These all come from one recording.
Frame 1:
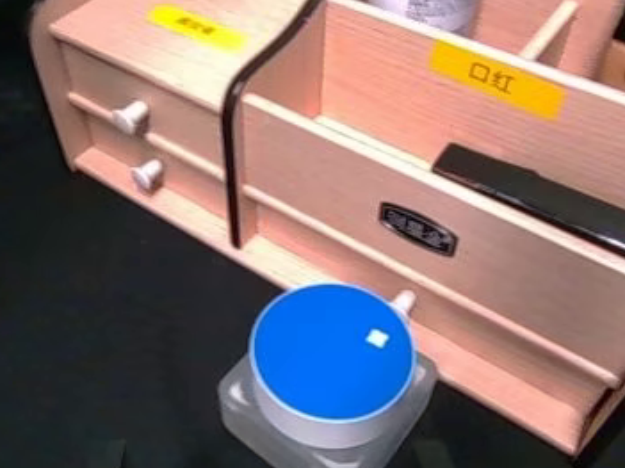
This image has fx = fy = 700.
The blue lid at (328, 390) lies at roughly 0.221 m from the camera.
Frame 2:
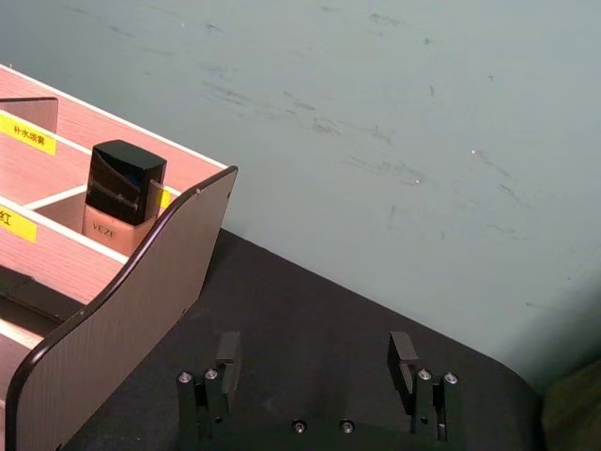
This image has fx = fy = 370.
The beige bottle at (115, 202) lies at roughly 0.227 m from the camera.
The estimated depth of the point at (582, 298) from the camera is 0.414 m.
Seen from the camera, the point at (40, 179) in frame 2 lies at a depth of 0.272 m.
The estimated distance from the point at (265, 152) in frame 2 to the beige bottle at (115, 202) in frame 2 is 0.243 m.
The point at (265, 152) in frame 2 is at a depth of 0.446 m.
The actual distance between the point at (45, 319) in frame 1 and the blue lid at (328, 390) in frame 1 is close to 0.144 m.
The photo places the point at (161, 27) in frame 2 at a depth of 0.426 m.
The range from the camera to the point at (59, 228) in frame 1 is 0.332 m.
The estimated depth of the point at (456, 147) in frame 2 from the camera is 0.392 m.
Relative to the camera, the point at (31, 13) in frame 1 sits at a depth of 0.297 m.
